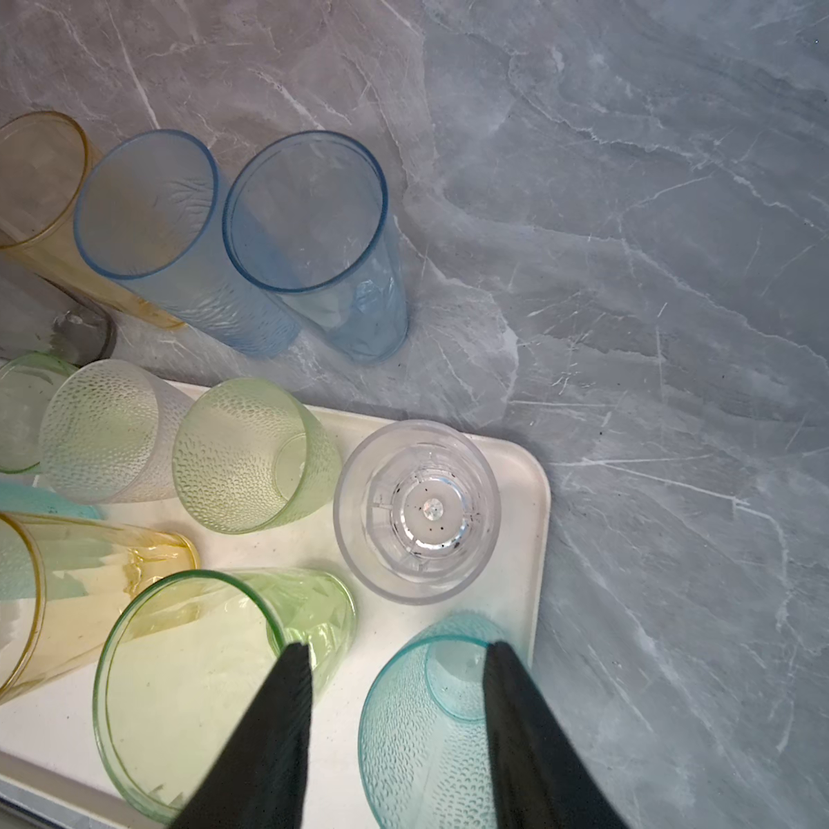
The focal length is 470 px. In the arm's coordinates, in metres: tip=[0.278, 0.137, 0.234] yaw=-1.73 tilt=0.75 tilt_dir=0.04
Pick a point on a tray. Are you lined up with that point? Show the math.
Tray: pixel (31, 740)
Spot straight below the gripper: (450, 590)
Gap right in the picture ≈ -0.303 m
Gap up in the picture ≈ -0.106 m
Picture right, in the arm's axes = (cos(yaw), sin(yaw)) = (cos(-1.73), sin(-1.73)) = (-0.159, -0.987)
Picture up, in the arm's axes = (-sin(yaw), cos(yaw)) = (0.987, -0.159)
Move = gap right × picture right + gap up × picture up = -0.303 × (-0.159, -0.987) + (-0.106) × (0.987, -0.159) = (-0.056, 0.316) m
Goal = tip + move = (0.278, 0.137) + (-0.056, 0.316) = (0.222, 0.453) m
Distance to move = √((-0.056)² + 0.316²) = 0.321 m
Lined up (within 0.02 m)? 0.321 ≥ 0.02, so no
